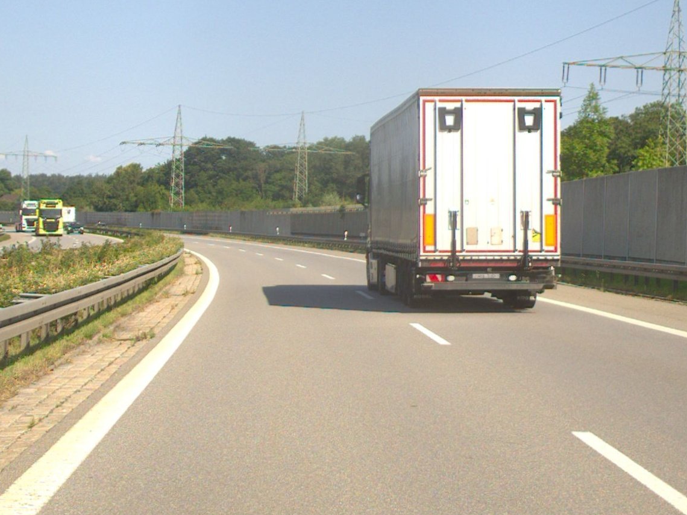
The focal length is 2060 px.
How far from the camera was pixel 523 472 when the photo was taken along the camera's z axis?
43.1 ft

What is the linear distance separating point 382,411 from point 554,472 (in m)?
4.44

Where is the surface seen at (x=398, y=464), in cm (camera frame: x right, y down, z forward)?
(36, 134, 1354)

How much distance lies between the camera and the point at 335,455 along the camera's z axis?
14.1m

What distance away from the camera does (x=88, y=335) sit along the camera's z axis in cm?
2698

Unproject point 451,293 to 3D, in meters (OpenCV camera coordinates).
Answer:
(1.97, 0.65, 37.60)

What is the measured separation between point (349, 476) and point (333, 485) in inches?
17.3

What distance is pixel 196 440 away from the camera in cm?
1501

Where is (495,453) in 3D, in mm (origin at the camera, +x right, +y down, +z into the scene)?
(1055, 1348, 14332)

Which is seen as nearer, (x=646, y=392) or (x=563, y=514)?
(x=563, y=514)

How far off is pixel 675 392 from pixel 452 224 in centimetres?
1619

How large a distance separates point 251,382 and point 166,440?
535 centimetres

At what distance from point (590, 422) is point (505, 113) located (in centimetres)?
1962

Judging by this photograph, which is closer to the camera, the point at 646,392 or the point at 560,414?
the point at 560,414

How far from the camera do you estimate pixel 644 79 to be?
117 ft

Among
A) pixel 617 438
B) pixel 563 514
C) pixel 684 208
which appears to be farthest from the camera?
pixel 684 208

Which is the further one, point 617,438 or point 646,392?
point 646,392

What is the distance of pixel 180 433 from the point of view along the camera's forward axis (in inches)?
612

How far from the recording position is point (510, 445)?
1474 cm

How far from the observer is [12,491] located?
477 inches

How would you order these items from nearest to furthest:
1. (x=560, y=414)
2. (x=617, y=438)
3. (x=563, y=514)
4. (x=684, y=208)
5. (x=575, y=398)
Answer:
(x=563, y=514)
(x=617, y=438)
(x=560, y=414)
(x=575, y=398)
(x=684, y=208)

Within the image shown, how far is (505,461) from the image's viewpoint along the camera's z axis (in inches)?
546

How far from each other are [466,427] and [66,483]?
4.61 m
